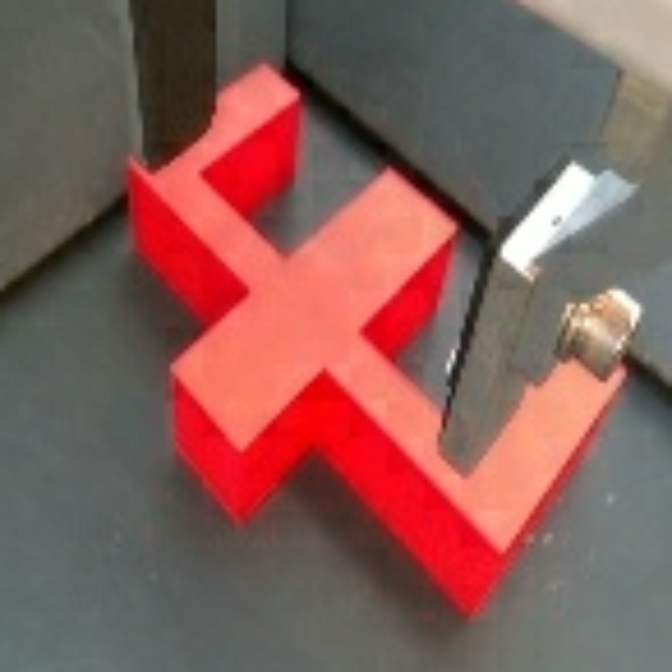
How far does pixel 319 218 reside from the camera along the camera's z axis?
28.7 cm

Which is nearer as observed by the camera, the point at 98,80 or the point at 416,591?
the point at 416,591

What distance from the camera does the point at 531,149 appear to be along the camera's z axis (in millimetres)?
278

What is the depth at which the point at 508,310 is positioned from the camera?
0.118 meters

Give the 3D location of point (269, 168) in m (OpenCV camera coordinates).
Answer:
(-0.026, -0.048, 0.280)

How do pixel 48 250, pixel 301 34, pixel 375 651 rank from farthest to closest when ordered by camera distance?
pixel 301 34, pixel 48 250, pixel 375 651

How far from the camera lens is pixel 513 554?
214mm

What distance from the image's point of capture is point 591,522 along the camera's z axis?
0.233 meters

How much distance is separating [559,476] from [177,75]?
0.436 ft

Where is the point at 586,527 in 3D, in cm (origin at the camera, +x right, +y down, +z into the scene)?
(7.8, 4.5, 23.2)

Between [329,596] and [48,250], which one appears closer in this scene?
[329,596]

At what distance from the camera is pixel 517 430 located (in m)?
0.210

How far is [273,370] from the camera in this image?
8.21 inches

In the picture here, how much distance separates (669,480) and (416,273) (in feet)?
0.321

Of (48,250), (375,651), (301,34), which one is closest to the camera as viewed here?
(375,651)

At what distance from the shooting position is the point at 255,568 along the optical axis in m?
0.208

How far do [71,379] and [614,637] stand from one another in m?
0.179

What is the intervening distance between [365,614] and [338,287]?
0.247 feet

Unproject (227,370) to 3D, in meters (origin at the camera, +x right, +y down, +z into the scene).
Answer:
(-0.031, 0.008, 0.206)

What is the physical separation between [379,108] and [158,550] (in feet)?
0.551

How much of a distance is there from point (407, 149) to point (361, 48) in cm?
3.9

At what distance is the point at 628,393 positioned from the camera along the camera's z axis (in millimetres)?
262
